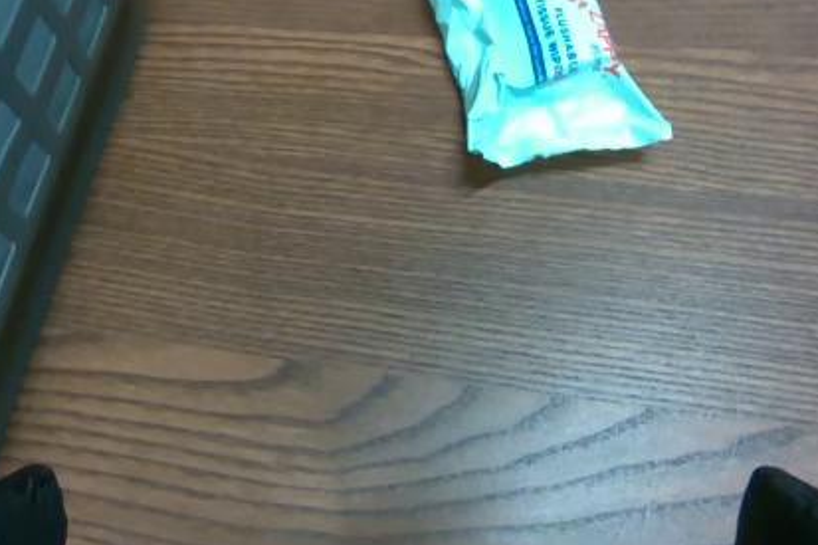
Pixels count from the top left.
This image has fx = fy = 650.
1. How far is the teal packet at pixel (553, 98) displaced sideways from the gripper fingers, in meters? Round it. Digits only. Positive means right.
+0.06
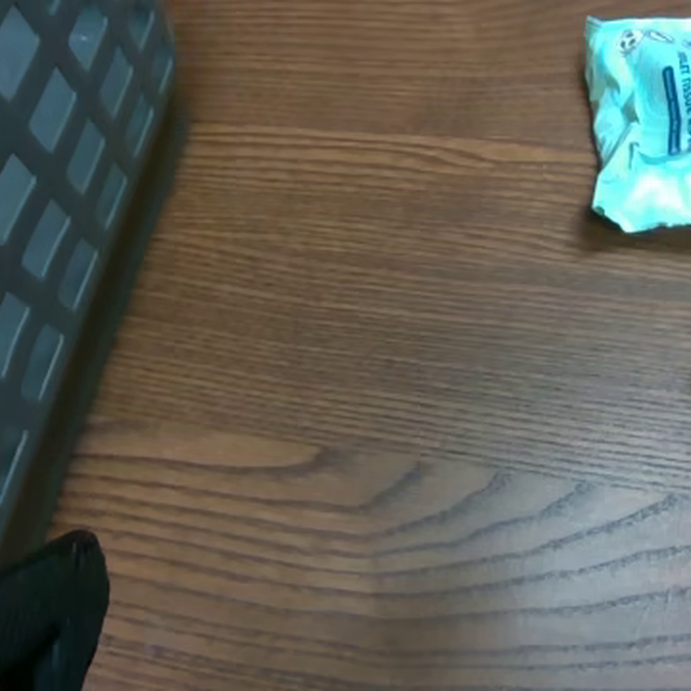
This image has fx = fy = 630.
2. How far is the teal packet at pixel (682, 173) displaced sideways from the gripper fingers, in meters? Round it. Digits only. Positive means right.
+0.10
